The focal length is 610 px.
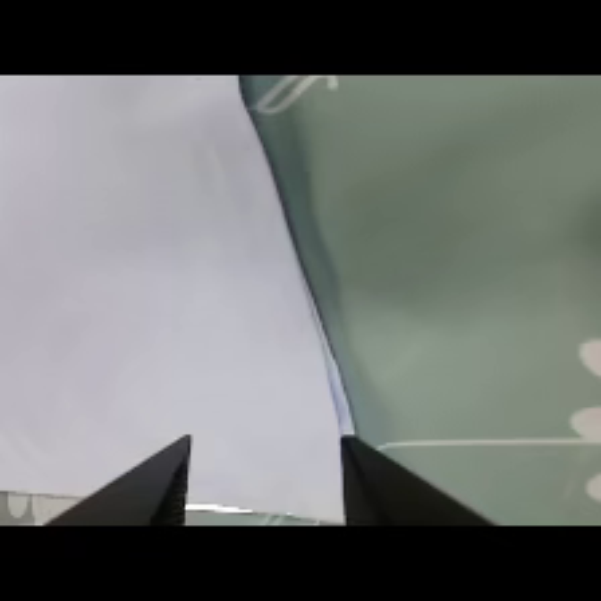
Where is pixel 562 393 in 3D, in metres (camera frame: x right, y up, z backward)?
(0.089, -0.017, -0.181)

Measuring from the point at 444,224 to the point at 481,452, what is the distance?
7.7cm

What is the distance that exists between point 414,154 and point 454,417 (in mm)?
86

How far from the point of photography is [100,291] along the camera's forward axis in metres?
0.265

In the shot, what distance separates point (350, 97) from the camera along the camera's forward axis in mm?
180

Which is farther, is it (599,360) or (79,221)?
(79,221)

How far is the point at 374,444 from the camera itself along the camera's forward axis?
223mm

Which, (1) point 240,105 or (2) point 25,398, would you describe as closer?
(1) point 240,105

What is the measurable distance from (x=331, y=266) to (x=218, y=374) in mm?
71

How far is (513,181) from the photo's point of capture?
166 millimetres

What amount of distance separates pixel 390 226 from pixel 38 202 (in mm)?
155

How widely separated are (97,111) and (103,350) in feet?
0.337

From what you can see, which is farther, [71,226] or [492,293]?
[71,226]

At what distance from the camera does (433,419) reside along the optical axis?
0.682 feet

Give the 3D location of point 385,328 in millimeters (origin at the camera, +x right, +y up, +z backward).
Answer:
(41, 2, -205)

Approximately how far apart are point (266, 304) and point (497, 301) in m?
0.080

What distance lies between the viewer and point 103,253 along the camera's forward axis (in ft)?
0.839

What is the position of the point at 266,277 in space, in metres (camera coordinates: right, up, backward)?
(0.002, 0.020, -0.220)

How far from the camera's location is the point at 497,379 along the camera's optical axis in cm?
19.1

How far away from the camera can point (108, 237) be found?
25.1cm

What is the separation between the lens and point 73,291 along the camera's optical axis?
273mm
